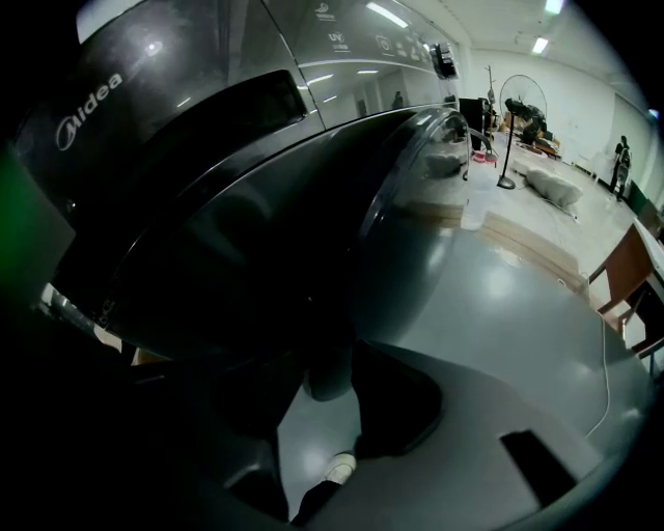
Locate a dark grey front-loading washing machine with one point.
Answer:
(208, 103)

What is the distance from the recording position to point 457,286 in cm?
64.4

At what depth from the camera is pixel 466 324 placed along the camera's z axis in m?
0.525

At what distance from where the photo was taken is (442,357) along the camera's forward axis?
47.2 cm

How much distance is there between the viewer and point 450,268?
0.716m

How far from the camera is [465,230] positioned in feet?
2.776

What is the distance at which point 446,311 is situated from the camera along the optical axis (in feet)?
1.927

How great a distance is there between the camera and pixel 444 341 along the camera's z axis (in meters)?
0.511

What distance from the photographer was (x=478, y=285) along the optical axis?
60.7 cm
